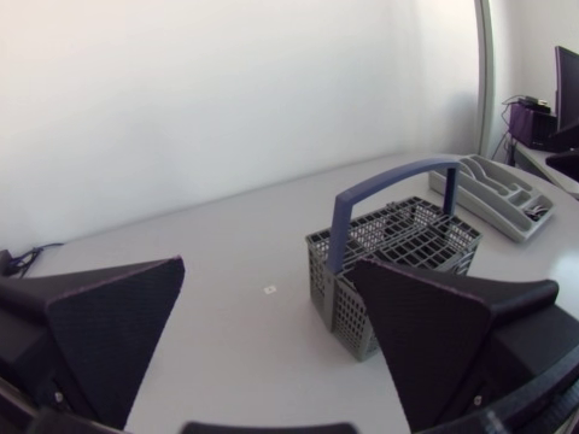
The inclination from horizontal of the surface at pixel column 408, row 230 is 4 deg.
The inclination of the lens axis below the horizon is 31 deg.
